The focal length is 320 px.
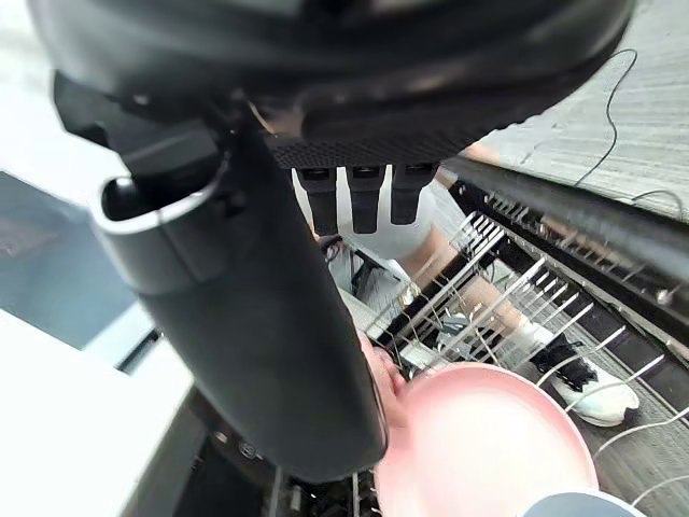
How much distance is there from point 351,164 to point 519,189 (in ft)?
0.706

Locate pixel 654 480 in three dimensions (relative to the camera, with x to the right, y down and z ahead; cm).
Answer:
(52.8, 37.6, 54.0)

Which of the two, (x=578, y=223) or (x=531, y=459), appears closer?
(x=578, y=223)

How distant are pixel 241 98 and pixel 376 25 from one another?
0.020m

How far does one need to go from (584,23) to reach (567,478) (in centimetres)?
36.8

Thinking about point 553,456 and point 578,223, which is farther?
point 553,456

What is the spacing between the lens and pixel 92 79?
41mm

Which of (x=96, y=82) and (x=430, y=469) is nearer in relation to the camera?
(x=96, y=82)

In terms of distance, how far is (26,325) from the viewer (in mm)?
754

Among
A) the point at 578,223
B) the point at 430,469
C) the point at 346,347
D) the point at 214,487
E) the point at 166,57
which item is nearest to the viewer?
the point at 166,57

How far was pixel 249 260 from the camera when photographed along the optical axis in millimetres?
49

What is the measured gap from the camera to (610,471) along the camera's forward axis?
59.9 centimetres

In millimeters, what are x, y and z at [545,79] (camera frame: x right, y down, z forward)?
(28, -26, 46)

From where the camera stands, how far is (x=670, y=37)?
1.092 m

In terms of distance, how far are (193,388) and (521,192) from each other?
1.039ft

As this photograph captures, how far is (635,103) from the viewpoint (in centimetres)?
106.5

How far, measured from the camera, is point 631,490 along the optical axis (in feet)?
1.825

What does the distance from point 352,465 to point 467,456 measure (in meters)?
0.320

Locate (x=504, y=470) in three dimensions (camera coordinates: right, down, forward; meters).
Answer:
(0.151, 0.201, 0.315)

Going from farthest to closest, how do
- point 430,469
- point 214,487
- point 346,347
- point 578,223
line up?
point 430,469 → point 214,487 → point 578,223 → point 346,347

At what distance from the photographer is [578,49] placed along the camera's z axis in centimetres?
4.3

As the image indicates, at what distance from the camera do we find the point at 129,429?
0.238 metres
